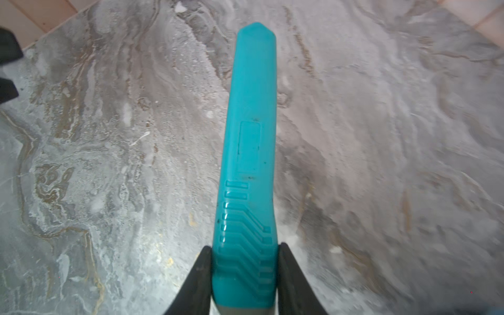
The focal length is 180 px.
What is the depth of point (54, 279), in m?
0.20
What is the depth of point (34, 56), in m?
0.27
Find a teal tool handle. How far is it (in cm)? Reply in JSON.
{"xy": [245, 243], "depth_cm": 8.3}
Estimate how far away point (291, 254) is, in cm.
8.2
